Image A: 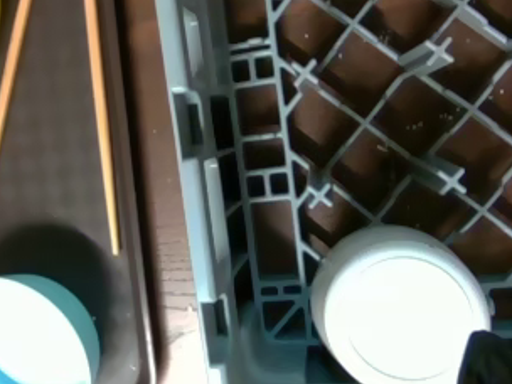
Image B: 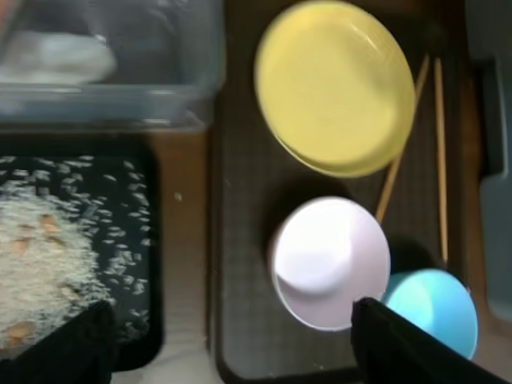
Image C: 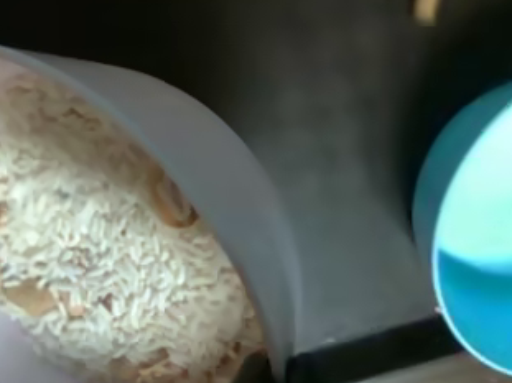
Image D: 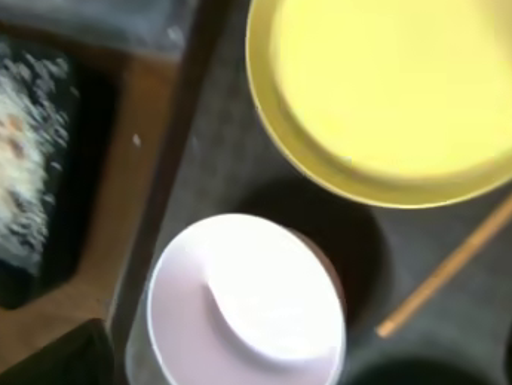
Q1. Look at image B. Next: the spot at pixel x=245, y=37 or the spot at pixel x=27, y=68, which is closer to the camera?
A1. The spot at pixel x=27, y=68.

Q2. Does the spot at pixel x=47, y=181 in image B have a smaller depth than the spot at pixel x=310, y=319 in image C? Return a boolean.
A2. False

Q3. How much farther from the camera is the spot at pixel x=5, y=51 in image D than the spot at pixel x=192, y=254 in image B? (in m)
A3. 0.060 metres.

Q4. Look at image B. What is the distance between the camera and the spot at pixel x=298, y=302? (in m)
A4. 0.352 metres.

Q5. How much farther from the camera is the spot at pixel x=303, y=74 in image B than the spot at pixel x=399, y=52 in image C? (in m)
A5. 0.181 metres.

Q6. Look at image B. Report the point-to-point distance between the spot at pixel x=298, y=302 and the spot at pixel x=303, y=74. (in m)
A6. 0.237 metres.

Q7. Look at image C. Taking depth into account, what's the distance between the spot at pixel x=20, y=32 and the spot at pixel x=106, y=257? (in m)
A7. 0.095 metres.

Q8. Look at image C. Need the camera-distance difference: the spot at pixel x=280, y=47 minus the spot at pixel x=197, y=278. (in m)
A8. 0.061 metres.

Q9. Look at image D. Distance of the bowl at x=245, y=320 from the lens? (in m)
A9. 0.312 metres.

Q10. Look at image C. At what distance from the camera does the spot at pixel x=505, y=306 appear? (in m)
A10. 0.217 metres.

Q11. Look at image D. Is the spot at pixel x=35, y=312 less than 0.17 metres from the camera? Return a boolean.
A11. False

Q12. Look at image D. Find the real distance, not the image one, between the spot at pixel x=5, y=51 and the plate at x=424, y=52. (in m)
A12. 0.322 metres.

